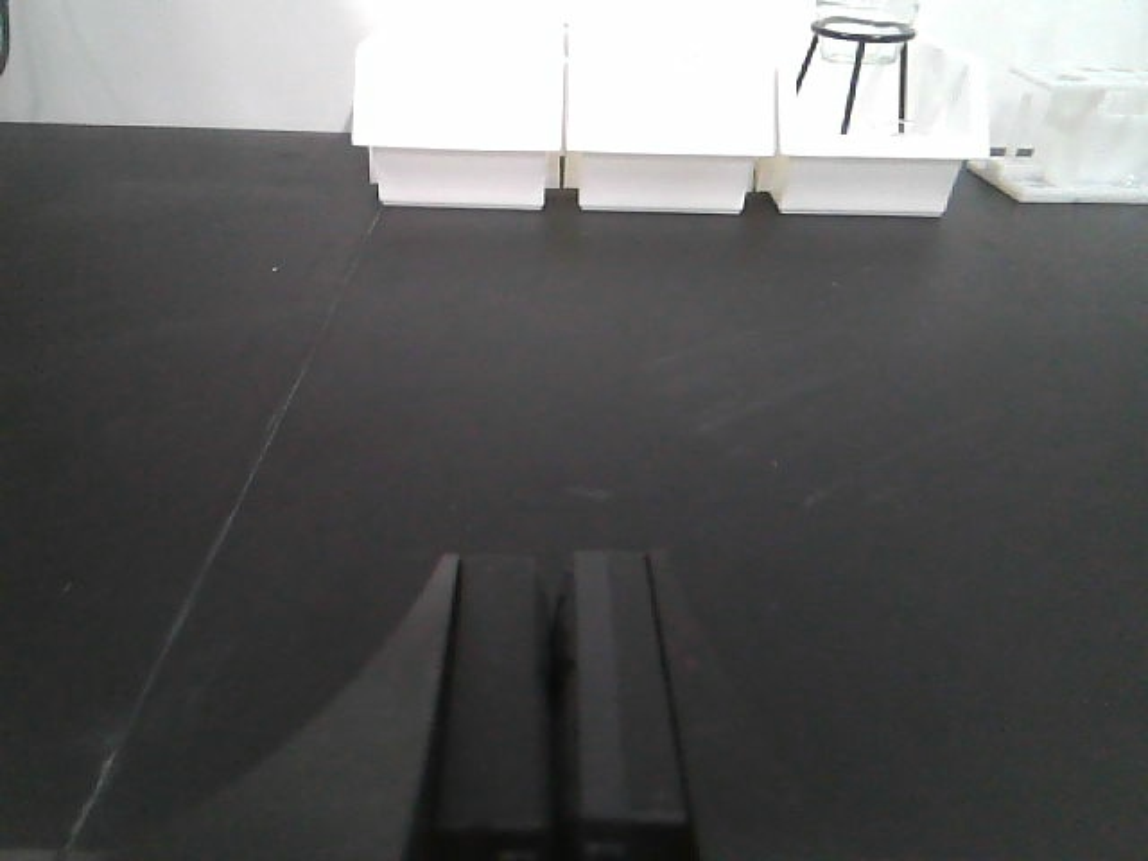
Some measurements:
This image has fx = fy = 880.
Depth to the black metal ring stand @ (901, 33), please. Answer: 668 millimeters
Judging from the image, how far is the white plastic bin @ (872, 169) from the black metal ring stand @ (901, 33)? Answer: 104 millimeters
